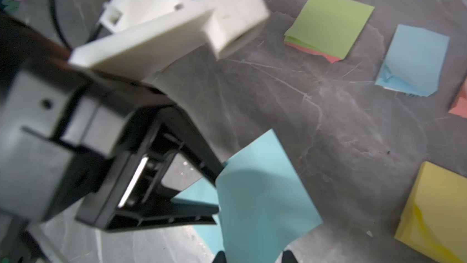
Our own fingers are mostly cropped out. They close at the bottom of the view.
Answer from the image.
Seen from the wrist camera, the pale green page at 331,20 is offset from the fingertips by 9 centimetres to the right.
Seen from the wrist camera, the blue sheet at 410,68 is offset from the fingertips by 16 centimetres to the right.
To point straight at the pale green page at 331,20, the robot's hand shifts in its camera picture up.
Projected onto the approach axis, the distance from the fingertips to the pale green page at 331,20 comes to 20 centimetres.
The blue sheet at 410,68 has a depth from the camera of 19 centimetres.
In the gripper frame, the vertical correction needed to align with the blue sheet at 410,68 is 8 centimetres up.
